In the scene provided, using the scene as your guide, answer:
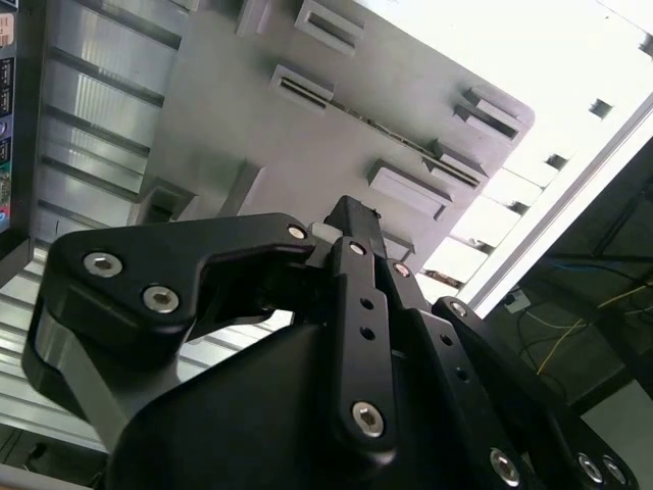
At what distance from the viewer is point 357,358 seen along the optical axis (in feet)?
0.25

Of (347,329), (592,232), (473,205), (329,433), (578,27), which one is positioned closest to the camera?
(329,433)

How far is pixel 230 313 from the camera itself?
0.11 meters

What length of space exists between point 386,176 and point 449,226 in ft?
0.22

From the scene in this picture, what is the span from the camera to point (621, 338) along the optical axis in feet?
4.06

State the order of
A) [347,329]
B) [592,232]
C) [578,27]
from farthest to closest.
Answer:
[592,232] → [578,27] → [347,329]

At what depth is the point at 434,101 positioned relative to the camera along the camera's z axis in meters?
0.25

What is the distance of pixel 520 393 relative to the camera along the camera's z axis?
0.322ft

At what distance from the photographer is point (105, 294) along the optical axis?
0.07 m

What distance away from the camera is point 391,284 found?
12.2 cm

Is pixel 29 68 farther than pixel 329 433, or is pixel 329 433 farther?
pixel 29 68

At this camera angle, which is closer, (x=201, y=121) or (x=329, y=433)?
(x=329, y=433)

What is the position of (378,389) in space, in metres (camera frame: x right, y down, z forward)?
(0.009, 0.026, 0.072)

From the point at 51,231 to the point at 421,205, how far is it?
292mm

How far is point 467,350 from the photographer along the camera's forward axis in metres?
0.11

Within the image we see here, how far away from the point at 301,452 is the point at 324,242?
0.256 feet

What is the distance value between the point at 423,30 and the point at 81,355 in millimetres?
242

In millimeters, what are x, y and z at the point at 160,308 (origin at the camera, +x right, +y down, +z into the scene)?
(-29, 12, 71)

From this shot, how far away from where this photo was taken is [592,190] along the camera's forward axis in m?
0.28

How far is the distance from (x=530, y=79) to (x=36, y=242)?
38.8 cm

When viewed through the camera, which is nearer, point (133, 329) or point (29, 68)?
point (133, 329)

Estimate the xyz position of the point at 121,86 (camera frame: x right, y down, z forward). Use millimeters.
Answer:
(-132, -101, 261)

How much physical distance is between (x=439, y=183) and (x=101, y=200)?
0.824ft
